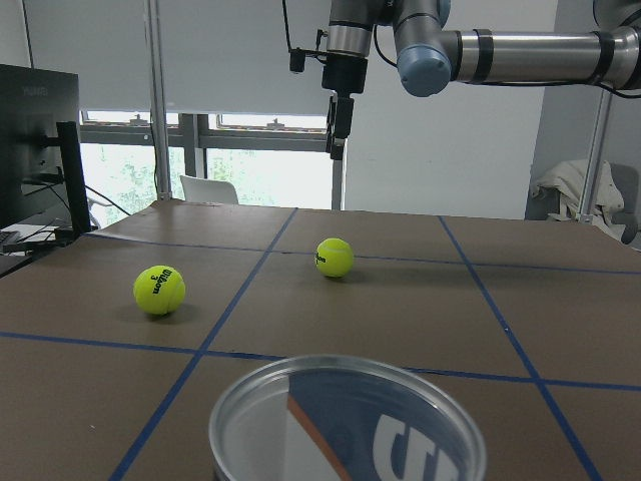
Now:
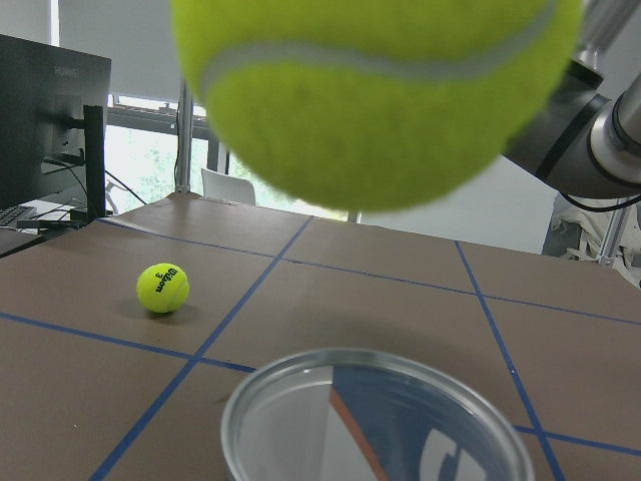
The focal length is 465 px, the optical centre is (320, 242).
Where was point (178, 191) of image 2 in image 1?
[161, 199]
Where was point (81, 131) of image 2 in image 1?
[57, 149]
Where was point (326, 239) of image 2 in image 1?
[312, 229]
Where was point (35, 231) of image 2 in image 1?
[23, 254]
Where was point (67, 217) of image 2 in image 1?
[52, 237]
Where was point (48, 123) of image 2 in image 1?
[23, 145]
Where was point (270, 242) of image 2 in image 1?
[259, 236]
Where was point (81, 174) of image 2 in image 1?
[62, 192]
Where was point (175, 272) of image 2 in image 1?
[170, 272]
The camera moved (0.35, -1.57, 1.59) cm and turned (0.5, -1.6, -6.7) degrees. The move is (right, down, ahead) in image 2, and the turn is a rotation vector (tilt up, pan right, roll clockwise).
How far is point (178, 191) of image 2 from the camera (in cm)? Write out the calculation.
Same point in image 1: (161, 199)
Lens distortion: small
With the camera's turn undone = (161, 199) rotated by (-0.5, 1.6, 6.7) degrees = (181, 186)
Shift in y = 186 - 191 = -5 px, too small to triangulate
Estimated depth ~ 132.8 cm
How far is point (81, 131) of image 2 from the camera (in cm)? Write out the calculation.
Same point in image 1: (57, 149)
Lens distortion: small
With the camera's turn undone = (57, 149) rotated by (-0.5, 1.6, 6.7) degrees = (86, 126)
Shift in x = 86 - 81 = 5 px, too small to triangulate
Estimated depth ~ 110.1 cm
